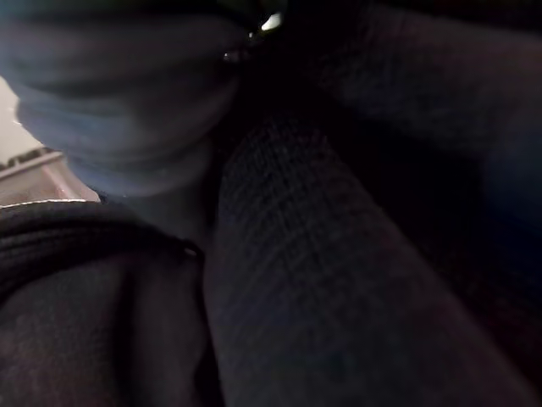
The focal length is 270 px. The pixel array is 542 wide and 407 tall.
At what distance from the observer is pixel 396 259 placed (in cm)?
4.3

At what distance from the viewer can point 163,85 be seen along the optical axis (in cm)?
5.1

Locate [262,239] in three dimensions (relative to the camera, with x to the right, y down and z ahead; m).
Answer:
(0.001, 0.005, 0.058)

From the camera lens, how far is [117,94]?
48 millimetres

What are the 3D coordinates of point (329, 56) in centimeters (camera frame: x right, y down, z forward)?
(1.5, -3.5, 5.8)

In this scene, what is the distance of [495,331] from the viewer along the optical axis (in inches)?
1.82

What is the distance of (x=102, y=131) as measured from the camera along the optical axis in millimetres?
53

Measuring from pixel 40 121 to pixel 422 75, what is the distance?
77 mm

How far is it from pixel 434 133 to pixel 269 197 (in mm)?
35

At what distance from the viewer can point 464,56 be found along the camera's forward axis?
4.6 centimetres

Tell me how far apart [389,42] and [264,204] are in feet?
0.132

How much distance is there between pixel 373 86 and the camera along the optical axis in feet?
0.183

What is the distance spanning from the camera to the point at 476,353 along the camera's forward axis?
36 mm

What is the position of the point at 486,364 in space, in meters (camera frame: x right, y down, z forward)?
(0.031, 0.020, 0.036)

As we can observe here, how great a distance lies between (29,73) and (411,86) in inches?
2.66

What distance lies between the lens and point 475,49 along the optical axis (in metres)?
0.045

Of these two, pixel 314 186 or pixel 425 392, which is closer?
pixel 425 392
